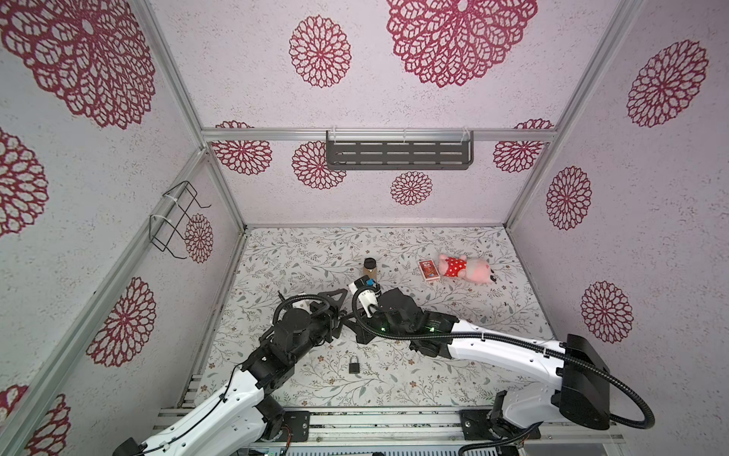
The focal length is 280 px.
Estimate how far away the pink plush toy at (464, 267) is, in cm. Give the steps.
True span ≈ 18.7 cm
Edges: (438, 262), (491, 272)
Span in pixels = √((491 - 438)² + (272 - 262)²) = 54 px
Distance = focal length × true span / span in pixels = 280 × 18.7 / 54 = 97.0 cm
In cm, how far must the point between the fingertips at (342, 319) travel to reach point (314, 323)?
9.8
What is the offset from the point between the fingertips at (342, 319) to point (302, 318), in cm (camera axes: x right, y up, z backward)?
-6.8, 3.9, 15.6
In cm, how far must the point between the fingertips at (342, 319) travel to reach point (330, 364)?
21.8
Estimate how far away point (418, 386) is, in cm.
82.2
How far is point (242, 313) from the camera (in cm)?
97.3
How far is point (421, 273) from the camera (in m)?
1.068
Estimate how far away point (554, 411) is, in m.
0.506
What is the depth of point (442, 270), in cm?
102.6
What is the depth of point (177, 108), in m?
0.856
